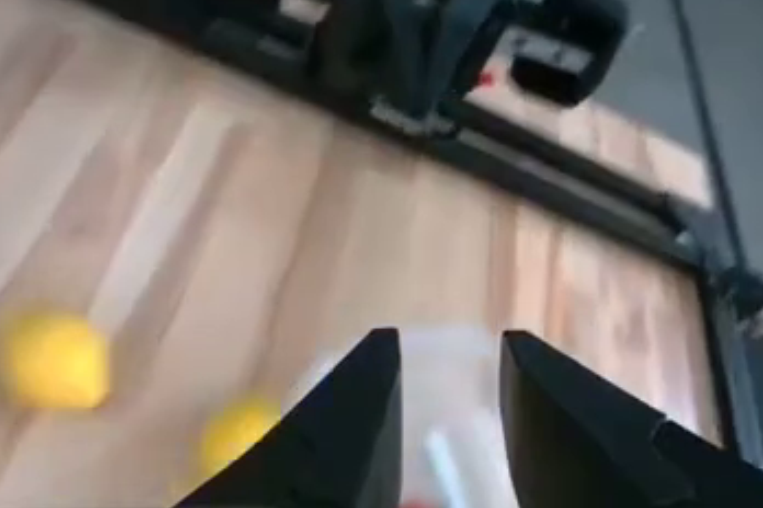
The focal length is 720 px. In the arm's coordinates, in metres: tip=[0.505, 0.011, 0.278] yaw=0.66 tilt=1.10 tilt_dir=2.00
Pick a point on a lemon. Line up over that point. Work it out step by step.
Lemon: pixel (55, 353)
Spot straight below the gripper: below the picture
Offset right in the picture ≈ -0.076 m
Offset up in the picture ≈ 0.113 m
Picture right, in the arm's axes = (cos(yaw), sin(yaw)) = (cos(0.66), sin(0.66)) = (0.790, 0.613)
Picture up, in the arm's axes = (-sin(yaw), cos(yaw)) = (-0.613, 0.790)
Move = offset right · picture right + offset up · picture up = -0.076 · (0.790, 0.613) + 0.113 · (-0.613, 0.790) = (-0.129, 0.043) m
Target = tip + move = (0.505, 0.011) + (-0.129, 0.043) = (0.376, 0.054) m
Length of the move = √((-0.129)² + 0.043²) = 0.136 m
Already lined up (within 0.02 m)? 0.136 ≥ 0.02, so no
